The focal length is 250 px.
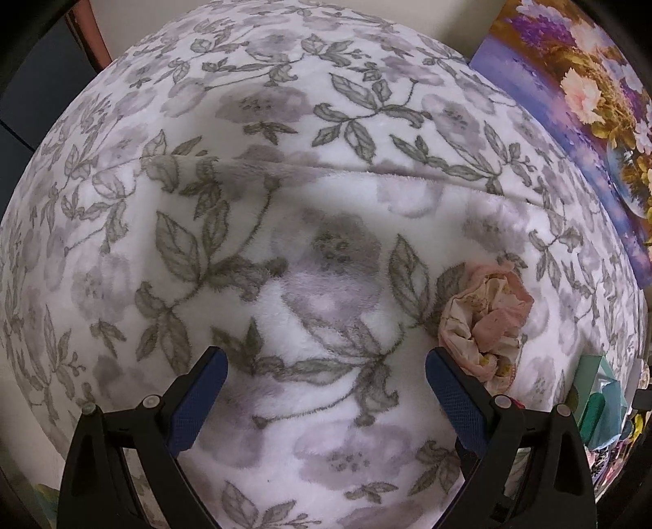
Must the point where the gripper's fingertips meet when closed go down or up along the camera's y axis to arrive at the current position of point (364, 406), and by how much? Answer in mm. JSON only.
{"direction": "down", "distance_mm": 38}

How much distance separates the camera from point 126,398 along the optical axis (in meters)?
0.114

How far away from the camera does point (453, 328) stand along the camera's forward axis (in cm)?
12.2

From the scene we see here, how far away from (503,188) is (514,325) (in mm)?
124

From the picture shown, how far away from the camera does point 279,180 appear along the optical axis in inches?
5.24

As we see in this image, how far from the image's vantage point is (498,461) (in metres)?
0.040

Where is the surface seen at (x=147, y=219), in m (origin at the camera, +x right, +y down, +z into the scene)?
(-0.119, -0.040, 0.134)

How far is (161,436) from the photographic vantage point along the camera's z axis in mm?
49

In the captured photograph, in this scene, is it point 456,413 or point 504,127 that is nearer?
point 456,413

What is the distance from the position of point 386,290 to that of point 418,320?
0.026m

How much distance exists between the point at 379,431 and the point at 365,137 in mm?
194

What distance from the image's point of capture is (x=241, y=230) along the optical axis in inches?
5.43

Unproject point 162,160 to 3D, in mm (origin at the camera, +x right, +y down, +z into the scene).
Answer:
(-111, -82, 130)

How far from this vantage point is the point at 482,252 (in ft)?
0.493

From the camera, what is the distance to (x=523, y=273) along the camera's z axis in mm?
152

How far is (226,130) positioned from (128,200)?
89 millimetres

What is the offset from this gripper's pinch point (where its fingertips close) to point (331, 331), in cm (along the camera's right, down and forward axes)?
(0.4, -0.6, 0.4)

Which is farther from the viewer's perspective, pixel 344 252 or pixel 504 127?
pixel 504 127

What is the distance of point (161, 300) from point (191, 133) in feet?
0.410

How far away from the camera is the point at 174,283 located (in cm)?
13.0

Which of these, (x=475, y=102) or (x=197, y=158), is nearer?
(x=197, y=158)

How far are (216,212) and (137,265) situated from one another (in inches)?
2.55

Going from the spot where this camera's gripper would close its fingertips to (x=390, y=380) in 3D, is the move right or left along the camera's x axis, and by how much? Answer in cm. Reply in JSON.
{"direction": "right", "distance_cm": 3.8}

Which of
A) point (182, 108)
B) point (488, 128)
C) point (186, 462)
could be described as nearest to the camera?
point (186, 462)

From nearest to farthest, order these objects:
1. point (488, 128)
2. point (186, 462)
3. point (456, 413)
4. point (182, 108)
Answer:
point (456, 413) < point (186, 462) < point (182, 108) < point (488, 128)

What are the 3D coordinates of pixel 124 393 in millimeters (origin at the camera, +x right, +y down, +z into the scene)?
(-135, 77, 115)

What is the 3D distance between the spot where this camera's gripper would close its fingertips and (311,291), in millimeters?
30
